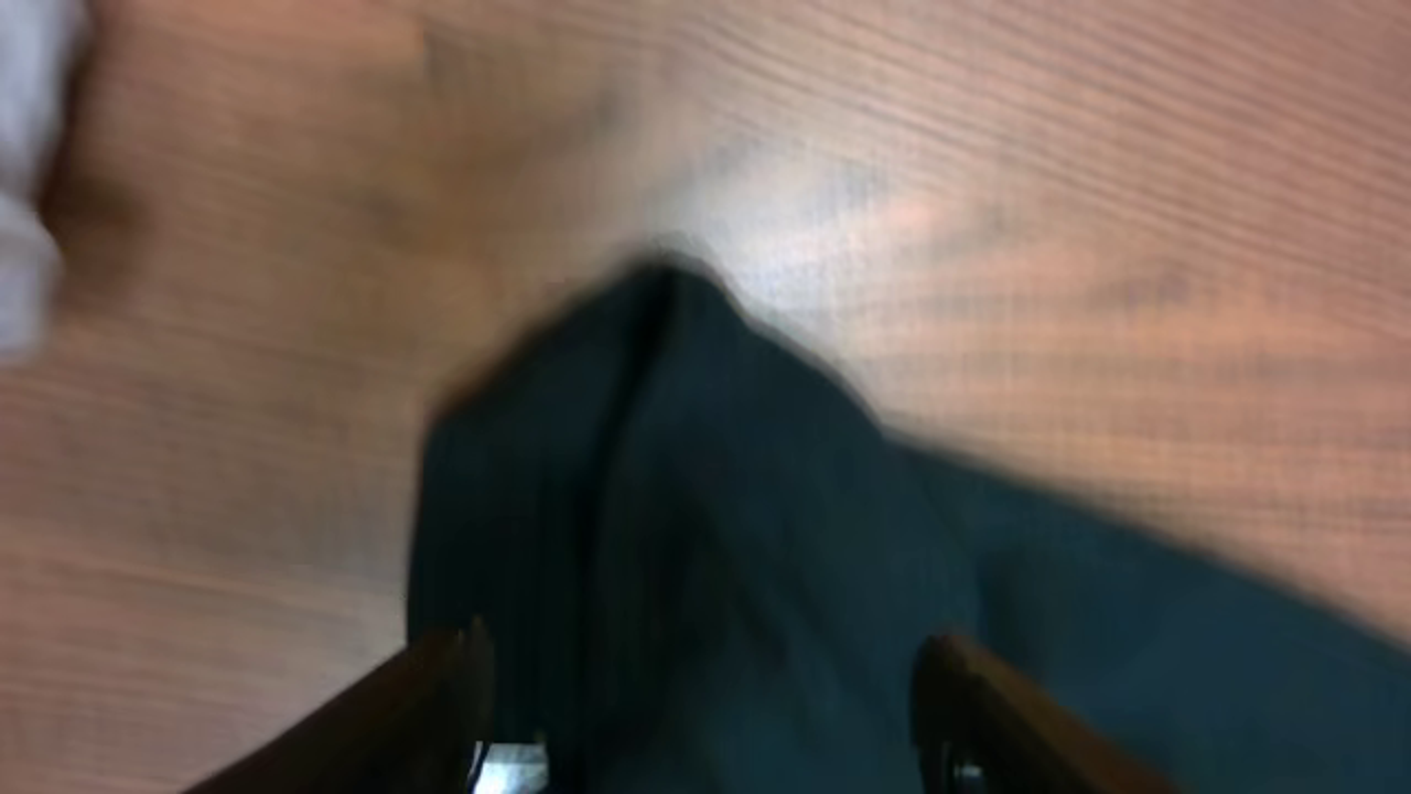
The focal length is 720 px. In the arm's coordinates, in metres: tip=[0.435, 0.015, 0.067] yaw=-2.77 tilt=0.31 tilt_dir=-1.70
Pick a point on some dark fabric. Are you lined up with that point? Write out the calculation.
Dark fabric: pixel (713, 552)
Spot straight below the gripper: (655, 492)
Error right in the image ≈ 0.013 m
Error up in the image ≈ -0.016 m
Image right, in the arm's axes = (cos(yaw), sin(yaw)) = (cos(-2.77), sin(-2.77)) = (-0.932, -0.363)
Image up, in the arm's axes = (-sin(yaw), cos(yaw)) = (0.363, -0.932)
Move = error right × image right + error up × image up = 0.013 × (-0.932, -0.363) + (-0.016) × (0.363, -0.932) = (-0.018, 0.010) m
New position = tip + move = (0.435, 0.015) + (-0.018, 0.010) = (0.417, 0.025) m
Distance to move = √((-0.018)² + 0.010²) = 0.021 m
Lined up (within 0.02 m)? 0.021 ≥ 0.02, so no
